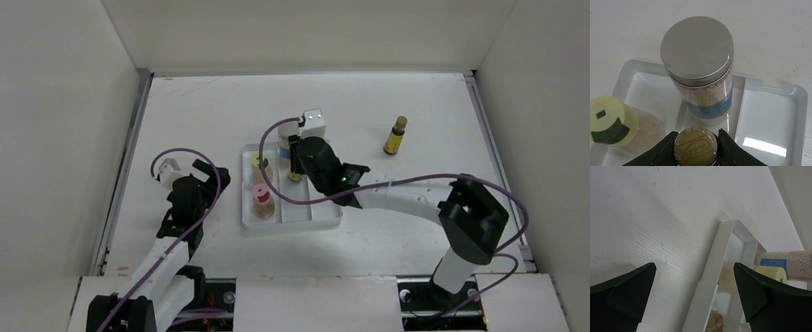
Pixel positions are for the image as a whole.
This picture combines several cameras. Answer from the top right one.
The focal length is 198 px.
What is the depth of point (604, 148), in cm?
28.5
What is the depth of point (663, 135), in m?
0.287
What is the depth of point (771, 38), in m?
0.317
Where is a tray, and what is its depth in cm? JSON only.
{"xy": [764, 146], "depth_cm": 27.0}
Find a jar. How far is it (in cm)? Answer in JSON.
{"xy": [696, 48], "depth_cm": 15.2}
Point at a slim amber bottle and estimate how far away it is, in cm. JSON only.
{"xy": [695, 148], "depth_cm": 11.6}
